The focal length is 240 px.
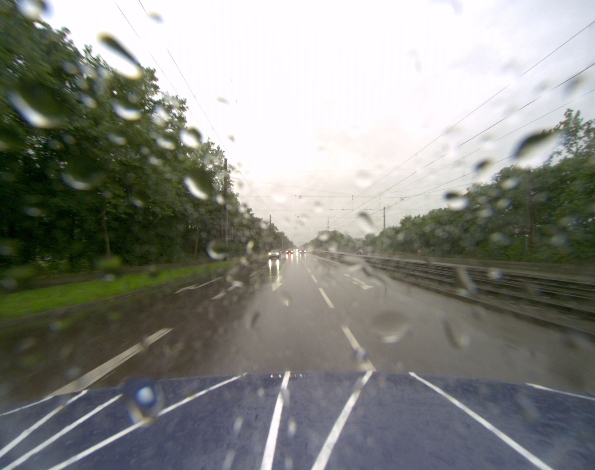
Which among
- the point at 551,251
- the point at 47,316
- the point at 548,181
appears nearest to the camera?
the point at 47,316

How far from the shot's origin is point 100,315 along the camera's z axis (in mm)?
7505

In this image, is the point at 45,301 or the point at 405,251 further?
the point at 405,251

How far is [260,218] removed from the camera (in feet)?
218

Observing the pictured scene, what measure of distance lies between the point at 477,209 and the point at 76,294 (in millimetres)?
45759

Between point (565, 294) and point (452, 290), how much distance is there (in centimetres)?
319

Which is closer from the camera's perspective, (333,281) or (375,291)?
(375,291)

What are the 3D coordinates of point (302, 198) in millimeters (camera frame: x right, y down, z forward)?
(642, -4966, 33906)

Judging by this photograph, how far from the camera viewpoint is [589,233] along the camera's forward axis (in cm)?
2253

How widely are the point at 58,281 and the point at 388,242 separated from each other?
200ft

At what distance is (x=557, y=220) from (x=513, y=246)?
6115 millimetres

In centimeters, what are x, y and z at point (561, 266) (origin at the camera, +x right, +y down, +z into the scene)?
(2513, 314, 2410)

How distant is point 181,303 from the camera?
7497mm

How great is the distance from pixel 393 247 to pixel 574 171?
3389 centimetres

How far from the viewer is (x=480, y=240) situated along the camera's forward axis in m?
33.9

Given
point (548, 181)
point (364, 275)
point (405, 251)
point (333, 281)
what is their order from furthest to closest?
point (405, 251) > point (548, 181) > point (364, 275) > point (333, 281)

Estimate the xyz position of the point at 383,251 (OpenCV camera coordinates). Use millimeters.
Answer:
(22125, 4481, 64000)

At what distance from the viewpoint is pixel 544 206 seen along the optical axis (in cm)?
2869

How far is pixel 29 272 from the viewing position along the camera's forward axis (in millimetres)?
12731

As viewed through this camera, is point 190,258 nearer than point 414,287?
No

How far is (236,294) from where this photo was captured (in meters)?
8.85

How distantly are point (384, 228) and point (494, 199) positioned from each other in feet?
131

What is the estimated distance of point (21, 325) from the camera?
5.48 meters
